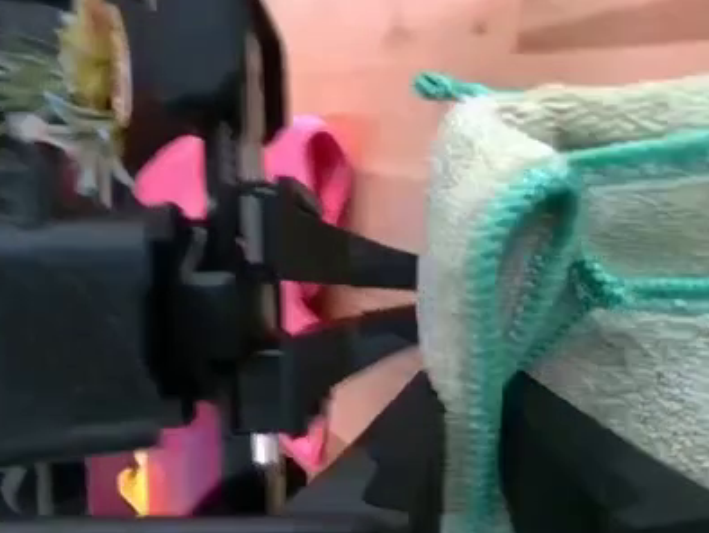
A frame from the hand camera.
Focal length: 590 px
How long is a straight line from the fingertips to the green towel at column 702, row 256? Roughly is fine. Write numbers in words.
two inches

